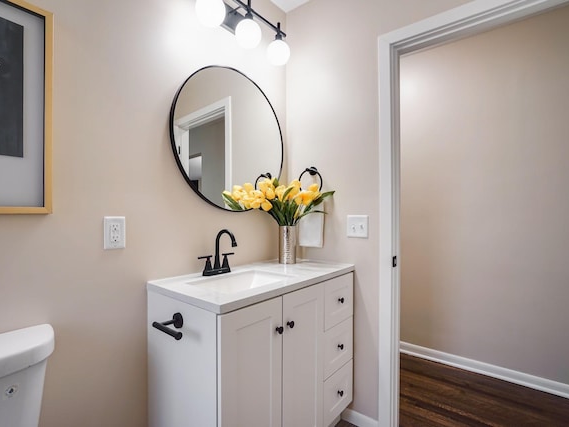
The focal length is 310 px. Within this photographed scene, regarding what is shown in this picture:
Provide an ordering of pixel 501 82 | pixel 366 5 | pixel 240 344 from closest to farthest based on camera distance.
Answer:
1. pixel 240 344
2. pixel 366 5
3. pixel 501 82

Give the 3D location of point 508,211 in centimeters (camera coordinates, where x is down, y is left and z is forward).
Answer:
(-1, -147, 204)

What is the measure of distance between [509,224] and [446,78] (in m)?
1.13

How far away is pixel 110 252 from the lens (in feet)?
3.81

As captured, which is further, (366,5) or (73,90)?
(366,5)

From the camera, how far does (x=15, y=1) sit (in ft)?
3.13

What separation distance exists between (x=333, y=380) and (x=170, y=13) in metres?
1.83

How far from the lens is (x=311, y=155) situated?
5.94 feet

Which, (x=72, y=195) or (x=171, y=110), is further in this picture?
(x=171, y=110)

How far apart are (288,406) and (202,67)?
1.54 metres

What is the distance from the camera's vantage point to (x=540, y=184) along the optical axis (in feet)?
6.34

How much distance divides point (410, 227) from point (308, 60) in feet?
4.80

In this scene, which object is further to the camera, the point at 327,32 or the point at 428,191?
the point at 428,191

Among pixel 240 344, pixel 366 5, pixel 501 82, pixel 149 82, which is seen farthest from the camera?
pixel 501 82

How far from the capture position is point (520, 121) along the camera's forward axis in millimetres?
1992

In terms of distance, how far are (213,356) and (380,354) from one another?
0.94 meters

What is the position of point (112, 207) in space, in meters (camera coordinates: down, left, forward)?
(-0.02, 0.65, 1.17)

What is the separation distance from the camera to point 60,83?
1.04 meters

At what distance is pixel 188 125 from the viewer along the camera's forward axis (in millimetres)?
1418

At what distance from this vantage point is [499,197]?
6.78 ft

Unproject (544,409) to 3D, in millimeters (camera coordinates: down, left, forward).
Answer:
(1109, -1471, 1753)

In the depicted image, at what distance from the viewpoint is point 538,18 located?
195 centimetres

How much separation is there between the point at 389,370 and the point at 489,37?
7.33 ft
